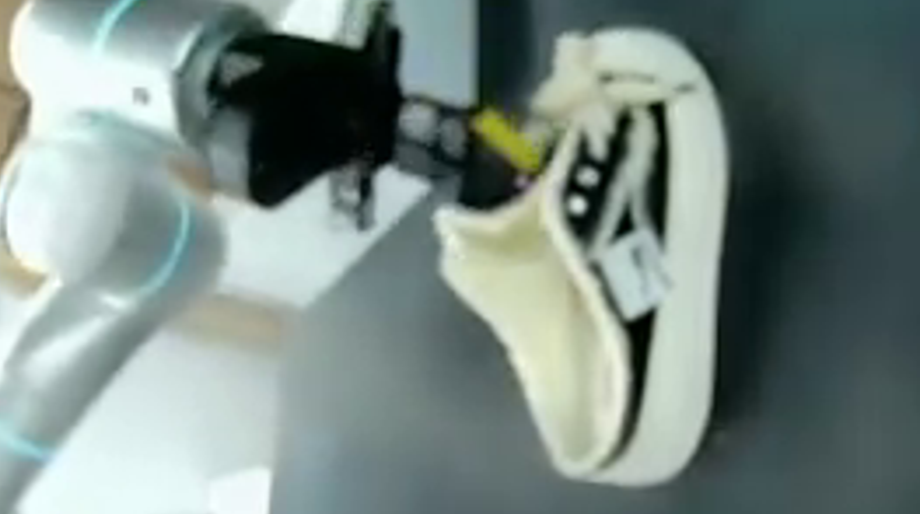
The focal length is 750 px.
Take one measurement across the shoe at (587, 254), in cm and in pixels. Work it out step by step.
Real span: about 13.9 cm
Edge pixels: (444, 244), (719, 265)
Span in pixels = sqrt((719 - 444)^2 + (265 - 244)^2) = 276 px
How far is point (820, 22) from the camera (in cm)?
34.3
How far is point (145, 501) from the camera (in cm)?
145.4
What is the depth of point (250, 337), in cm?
163.7
